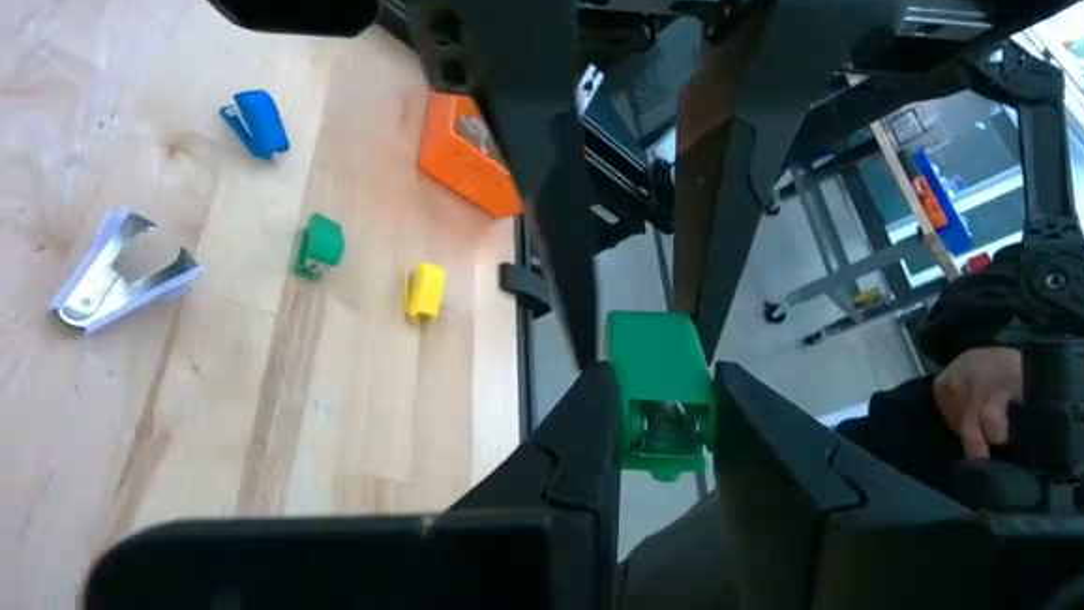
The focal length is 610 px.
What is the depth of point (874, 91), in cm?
64.2
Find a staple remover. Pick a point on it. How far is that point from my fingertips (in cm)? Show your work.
Where the fingertips would meet: pixel (661, 385), depth ≈ 11.0 cm
Staple remover: pixel (115, 273), depth ≈ 27.0 cm
Ahead = object depth − fingertip depth = 27.0 − 11.0 = 16.0 cm
Right of the fingertips ≈ -23.0 cm
Down from the fingertips ≈ -2.2 cm
Total distance = √(ahead² + right² + down²) = √(16.0² + (-23.0)² + (-2.2)²) = 28.1 cm
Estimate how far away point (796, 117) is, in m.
0.122
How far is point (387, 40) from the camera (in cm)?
52.1
